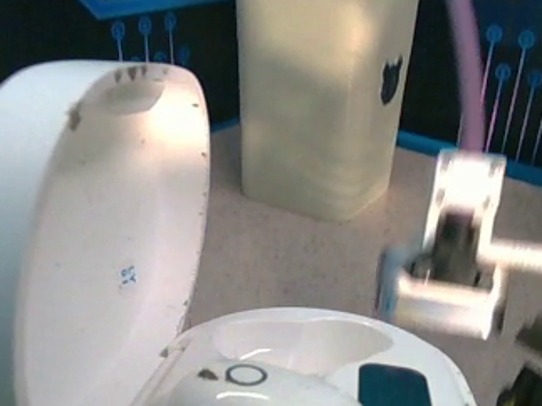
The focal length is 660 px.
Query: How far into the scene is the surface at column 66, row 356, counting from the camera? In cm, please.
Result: Roughly 6.9 cm
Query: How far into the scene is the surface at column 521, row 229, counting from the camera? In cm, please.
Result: Roughly 58.0 cm
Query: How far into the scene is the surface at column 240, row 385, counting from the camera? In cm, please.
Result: Roughly 6.0 cm
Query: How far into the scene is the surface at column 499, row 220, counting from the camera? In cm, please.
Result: Roughly 59.3 cm
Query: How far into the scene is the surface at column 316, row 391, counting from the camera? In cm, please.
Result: Roughly 6.0 cm
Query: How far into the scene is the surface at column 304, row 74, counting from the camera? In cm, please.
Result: Roughly 53.5 cm
